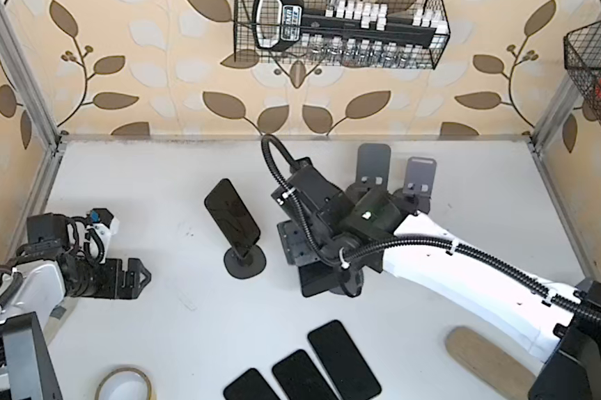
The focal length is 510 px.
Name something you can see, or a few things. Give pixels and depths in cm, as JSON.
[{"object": "black handled tool in basket", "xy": [281, 19], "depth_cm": 85.6}, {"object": "back wire basket", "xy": [379, 8], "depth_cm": 82.5}]
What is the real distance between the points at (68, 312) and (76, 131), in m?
0.501
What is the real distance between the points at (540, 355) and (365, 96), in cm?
78.4
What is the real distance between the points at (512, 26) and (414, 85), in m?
0.221
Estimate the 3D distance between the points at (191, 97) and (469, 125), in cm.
66.9
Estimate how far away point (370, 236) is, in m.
0.545
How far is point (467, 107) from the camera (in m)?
1.190
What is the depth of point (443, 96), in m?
1.174
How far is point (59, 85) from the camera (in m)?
1.154
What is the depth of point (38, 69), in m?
1.119
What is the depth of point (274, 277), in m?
0.997
